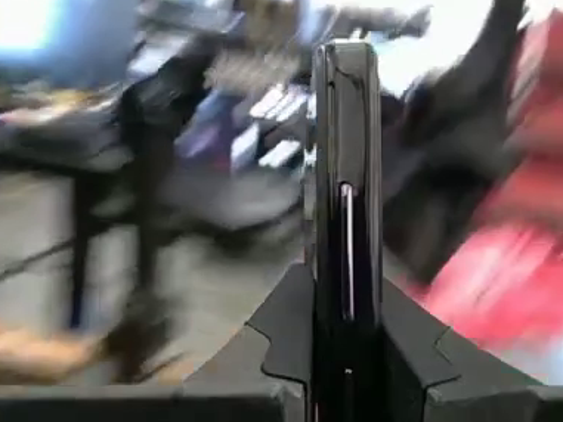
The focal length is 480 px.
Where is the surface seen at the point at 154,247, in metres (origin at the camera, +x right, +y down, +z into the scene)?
(-0.155, 0.044, 0.591)

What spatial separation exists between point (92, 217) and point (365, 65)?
958 millimetres

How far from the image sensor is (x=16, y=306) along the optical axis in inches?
97.77

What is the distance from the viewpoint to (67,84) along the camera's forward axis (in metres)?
1.106

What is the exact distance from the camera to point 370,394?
0.077 meters

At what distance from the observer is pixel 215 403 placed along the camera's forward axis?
34mm

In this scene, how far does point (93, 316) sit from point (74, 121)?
40.7 cm

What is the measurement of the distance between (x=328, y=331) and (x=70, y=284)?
1.012 metres

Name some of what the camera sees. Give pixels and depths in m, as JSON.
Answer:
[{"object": "smartphone", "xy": [343, 202], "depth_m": 0.078}]

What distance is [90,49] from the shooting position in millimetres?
1132

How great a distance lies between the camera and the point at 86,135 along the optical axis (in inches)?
37.64

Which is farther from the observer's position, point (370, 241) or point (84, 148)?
point (84, 148)

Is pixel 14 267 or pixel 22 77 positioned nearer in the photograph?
pixel 22 77

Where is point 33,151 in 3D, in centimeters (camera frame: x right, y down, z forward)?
(-48.0, -11.6, 93.2)

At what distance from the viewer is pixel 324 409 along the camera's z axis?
0.077m

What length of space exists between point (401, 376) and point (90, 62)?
4.058 feet

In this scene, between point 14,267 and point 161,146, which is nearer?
point 161,146

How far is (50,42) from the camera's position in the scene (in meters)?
1.011
